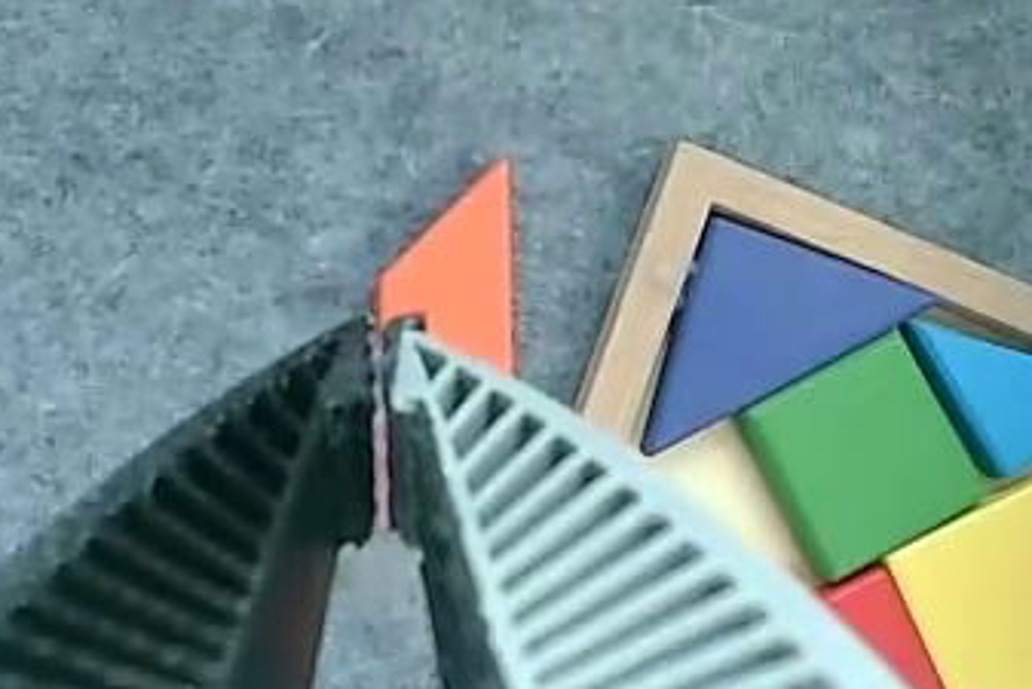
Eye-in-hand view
Toward the red triangle @ (451, 280), the green square @ (865, 463) needs a camera-frame move of 3.1 inches to the left, 1.4 inches up and 0.0 inches back.
To reach the light blue triangle @ (1015, 402), the red triangle @ (451, 280) would have to move horizontally in the image, toward the right.
Since the yellow triangle @ (1021, 589) won't move, the green square must go to the right in the image to meet it.
Vertical direction of the light blue triangle @ (1015, 402) from the red triangle @ (451, 280) in the frame: down
Toward the green square, the yellow triangle @ (1021, 589) must move in the image in this vertical direction: up.
